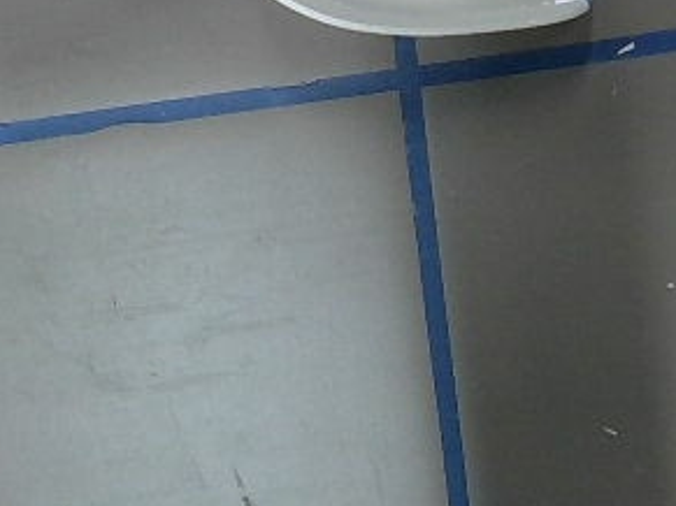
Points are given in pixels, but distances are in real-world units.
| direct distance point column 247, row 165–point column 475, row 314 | 13 centimeters |
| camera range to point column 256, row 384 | 52 centimeters |
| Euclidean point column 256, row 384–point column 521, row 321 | 13 centimeters |
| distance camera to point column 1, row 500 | 53 centimeters |
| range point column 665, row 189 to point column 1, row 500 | 35 centimeters |
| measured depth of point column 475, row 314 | 51 centimeters |
